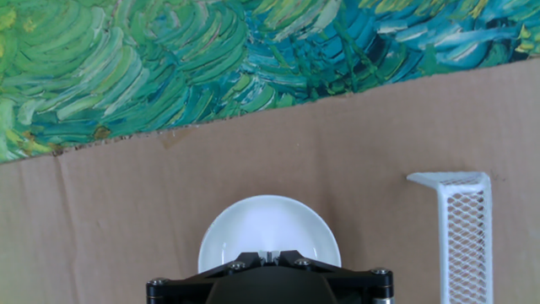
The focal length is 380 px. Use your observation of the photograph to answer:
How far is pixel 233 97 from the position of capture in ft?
0.972

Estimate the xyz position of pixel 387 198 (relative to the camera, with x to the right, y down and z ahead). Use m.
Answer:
(0.087, 0.031, 0.291)

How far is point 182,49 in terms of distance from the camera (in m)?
0.296

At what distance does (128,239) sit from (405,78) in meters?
0.247

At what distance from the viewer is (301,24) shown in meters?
0.291

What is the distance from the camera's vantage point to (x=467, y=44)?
28.6cm

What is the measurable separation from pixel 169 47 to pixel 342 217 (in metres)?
0.187

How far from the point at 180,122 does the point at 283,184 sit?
9.4 centimetres

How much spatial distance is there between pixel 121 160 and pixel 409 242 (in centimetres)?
23.1

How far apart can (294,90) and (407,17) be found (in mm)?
100

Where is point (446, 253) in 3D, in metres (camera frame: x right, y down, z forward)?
(0.102, 0.057, 0.226)

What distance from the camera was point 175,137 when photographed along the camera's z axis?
11.65 inches

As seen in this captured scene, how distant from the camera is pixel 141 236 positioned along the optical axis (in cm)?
30.0

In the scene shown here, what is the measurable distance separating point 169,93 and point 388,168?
179mm

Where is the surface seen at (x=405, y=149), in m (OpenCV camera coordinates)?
(0.100, -0.006, 0.289)

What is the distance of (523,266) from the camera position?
0.289m

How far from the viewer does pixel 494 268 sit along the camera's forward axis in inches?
11.42

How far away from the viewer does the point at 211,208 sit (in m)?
0.297
